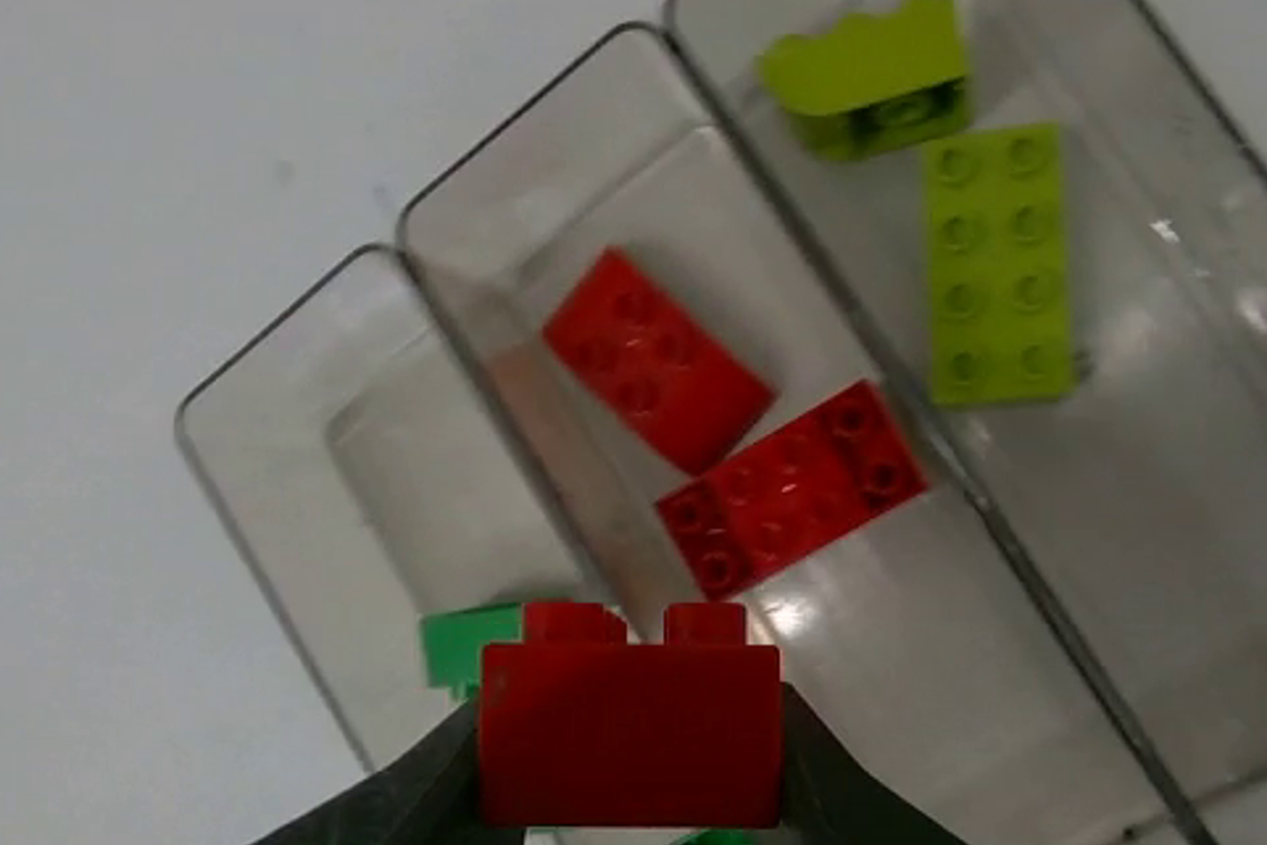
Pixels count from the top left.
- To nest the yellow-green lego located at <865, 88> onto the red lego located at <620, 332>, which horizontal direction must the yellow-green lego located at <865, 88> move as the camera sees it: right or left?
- left
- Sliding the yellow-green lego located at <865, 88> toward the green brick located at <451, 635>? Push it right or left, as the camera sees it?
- left
